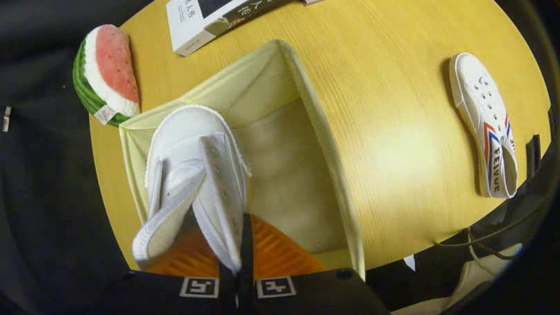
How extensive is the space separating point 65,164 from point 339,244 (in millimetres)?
958

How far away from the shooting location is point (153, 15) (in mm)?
394

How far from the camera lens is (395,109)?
0.968 ft

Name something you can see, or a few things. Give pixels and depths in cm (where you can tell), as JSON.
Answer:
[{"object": "open cream storage box", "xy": [322, 149]}, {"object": "yellow table", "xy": [398, 45], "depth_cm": 28.3}]

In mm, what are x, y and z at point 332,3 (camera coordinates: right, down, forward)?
(108, -297, 301)

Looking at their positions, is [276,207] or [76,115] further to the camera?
[76,115]

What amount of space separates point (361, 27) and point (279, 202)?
0.349 meters

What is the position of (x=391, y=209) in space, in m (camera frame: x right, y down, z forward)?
(0.171, 0.094, 0.306)

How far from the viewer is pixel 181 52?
352 mm

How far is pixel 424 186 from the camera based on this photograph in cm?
29.0

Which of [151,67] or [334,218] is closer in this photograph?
[334,218]

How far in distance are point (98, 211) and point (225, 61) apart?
0.800 metres

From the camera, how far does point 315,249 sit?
34.1 centimetres

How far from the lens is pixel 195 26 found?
31.3cm

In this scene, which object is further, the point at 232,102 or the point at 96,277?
the point at 96,277

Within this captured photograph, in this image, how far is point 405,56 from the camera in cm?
28.2

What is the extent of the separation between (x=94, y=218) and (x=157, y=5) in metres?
0.886

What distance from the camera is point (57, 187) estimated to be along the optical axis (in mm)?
543
